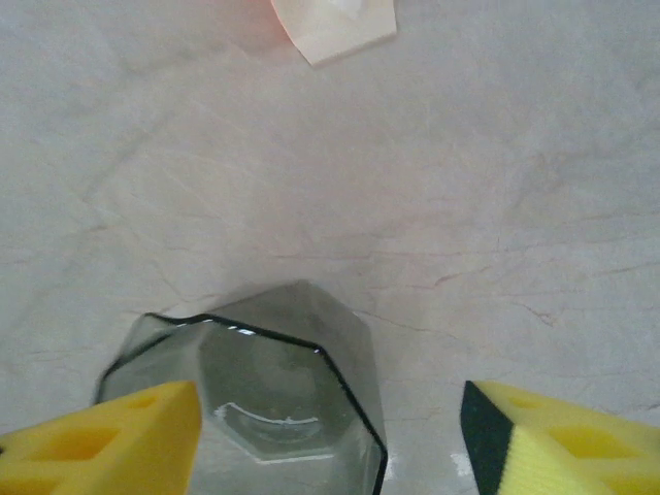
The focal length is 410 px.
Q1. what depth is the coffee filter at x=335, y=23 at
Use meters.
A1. 0.198 m

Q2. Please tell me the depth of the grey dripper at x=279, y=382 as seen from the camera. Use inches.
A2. 7.9 in

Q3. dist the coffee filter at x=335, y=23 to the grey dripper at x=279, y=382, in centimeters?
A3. 17.9 cm

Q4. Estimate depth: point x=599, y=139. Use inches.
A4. 7.6 in

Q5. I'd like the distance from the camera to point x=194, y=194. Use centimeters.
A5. 20.5 cm

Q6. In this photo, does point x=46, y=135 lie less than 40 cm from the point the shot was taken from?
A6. yes

